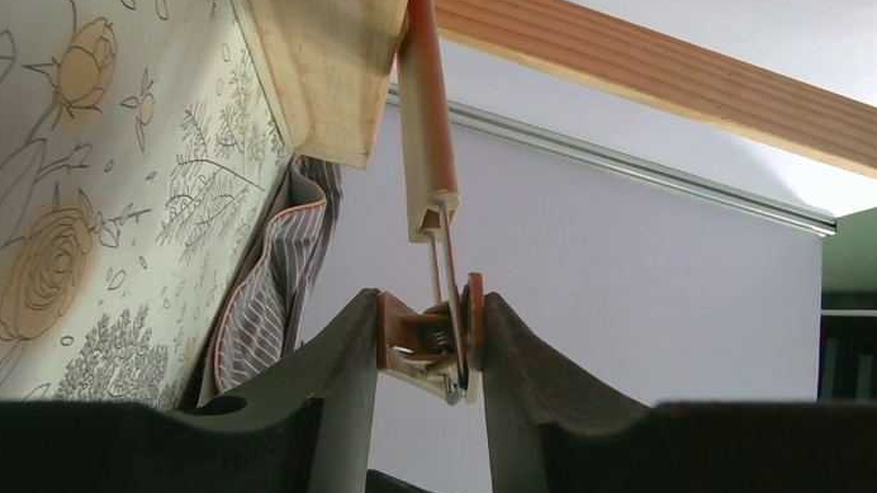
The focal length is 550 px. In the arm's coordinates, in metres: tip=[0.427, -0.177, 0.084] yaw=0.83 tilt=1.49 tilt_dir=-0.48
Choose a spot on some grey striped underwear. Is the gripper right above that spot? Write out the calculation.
Grey striped underwear: at (252, 339)
Where the gripper would land: (127, 226)
Error right in the image: about -0.158 m, after correcting for the viewing angle (in raw pixels, the point is right of the landing spot)
Error up in the image: about -0.113 m
Image right, in the arm's axes = (cos(yaw), sin(yaw)) = (cos(0.83), sin(0.83)) = (0.675, 0.738)
Image up, in the arm's axes = (-sin(yaw), cos(yaw)) = (-0.738, 0.675)
Move = error right * image right + error up * image up = -0.158 * (0.675, 0.738) + (-0.113) * (-0.738, 0.675) = (-0.023, -0.193) m
New position = tip + move = (0.427, -0.177) + (-0.023, -0.193) = (0.404, -0.370) m
Length of the move = sqrt((-0.023)^2 + (-0.193)^2) = 0.194 m
Lined up (within 0.02 m)? 0.194 >= 0.02, so no
